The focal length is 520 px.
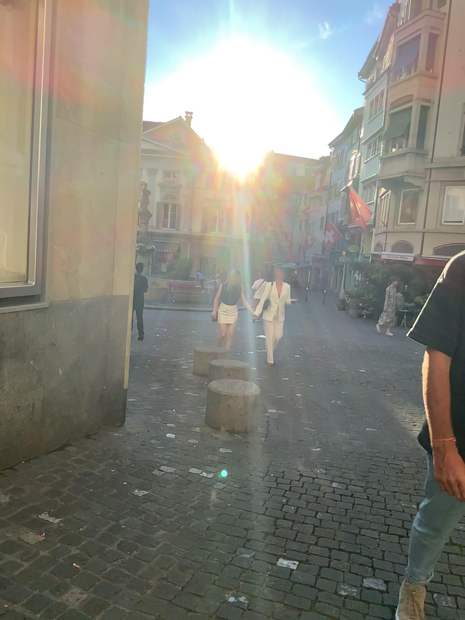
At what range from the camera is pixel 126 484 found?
312 cm

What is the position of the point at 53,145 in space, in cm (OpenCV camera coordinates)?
(-113, -100, 328)

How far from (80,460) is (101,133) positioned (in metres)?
2.28

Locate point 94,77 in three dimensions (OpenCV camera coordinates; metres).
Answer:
(-0.95, -1.57, 3.58)

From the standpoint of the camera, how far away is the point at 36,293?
10.9 feet

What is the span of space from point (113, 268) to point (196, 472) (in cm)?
172

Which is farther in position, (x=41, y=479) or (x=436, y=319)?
(x=41, y=479)

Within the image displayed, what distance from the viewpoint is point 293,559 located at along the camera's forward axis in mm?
2521

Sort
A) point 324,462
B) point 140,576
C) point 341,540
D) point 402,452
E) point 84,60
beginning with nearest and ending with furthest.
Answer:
point 140,576 < point 341,540 < point 84,60 < point 324,462 < point 402,452

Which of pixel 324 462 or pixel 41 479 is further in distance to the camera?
pixel 324 462

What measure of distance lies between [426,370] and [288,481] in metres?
2.06

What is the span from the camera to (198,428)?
14.3 ft

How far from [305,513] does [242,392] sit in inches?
65.8

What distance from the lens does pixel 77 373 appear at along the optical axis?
12.5ft

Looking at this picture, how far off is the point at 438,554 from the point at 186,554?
1.19 m

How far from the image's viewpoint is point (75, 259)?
3648mm

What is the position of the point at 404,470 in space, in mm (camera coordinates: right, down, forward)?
(1295, 1248, 3863)

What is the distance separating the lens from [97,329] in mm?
4008

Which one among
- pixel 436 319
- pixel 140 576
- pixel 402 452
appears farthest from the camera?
pixel 402 452

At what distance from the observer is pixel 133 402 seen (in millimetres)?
4836

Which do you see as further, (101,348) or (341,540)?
(101,348)

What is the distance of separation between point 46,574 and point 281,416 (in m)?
3.08

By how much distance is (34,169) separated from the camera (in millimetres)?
3289
